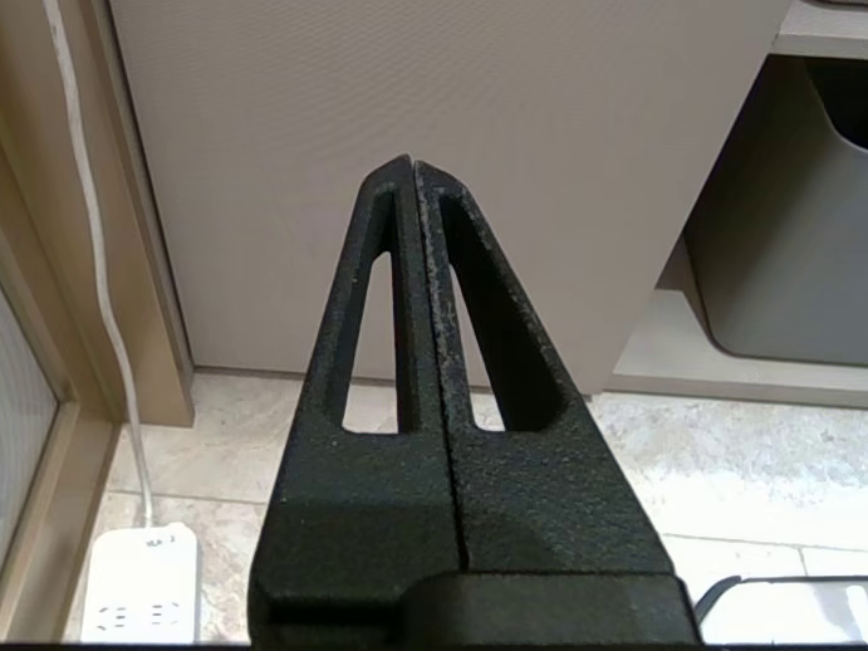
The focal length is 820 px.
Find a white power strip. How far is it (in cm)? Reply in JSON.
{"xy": [143, 582], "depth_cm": 71.5}
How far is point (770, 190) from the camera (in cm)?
70.9
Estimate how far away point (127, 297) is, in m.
0.701
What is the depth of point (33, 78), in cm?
51.1
